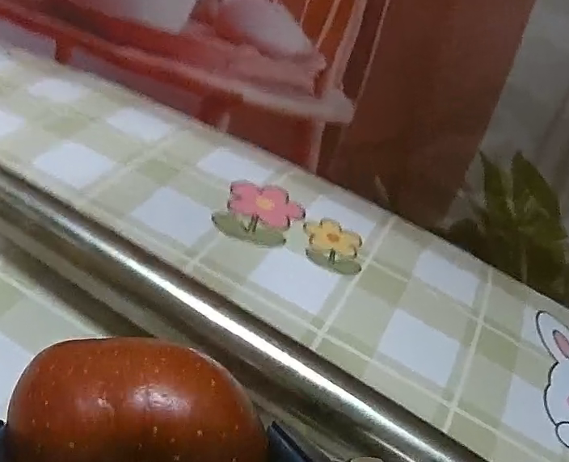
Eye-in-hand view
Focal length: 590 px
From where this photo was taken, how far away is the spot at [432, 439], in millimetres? 198 millimetres
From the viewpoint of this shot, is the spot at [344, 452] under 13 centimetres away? no
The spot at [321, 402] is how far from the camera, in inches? 8.0 inches
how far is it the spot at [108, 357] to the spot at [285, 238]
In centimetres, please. 19.0 centimetres
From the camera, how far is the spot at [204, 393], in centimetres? 12.2 centimetres
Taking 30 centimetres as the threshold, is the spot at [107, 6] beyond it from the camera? yes
